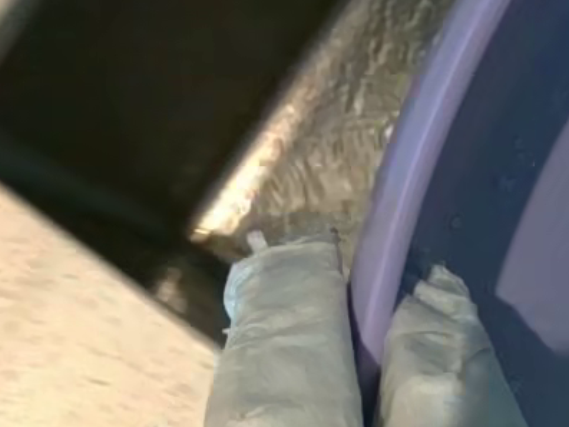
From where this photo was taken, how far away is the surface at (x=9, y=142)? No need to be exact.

I'd estimate 16in.

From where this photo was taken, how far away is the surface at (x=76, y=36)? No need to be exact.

I'd estimate 16in.

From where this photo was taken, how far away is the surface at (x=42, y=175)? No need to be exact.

I'd estimate 17in.

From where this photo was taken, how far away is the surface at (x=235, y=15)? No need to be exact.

I'd estimate 20in.

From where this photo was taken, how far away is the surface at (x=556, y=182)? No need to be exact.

I'd estimate 5in.

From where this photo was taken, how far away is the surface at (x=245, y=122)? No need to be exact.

I'd estimate 22in.

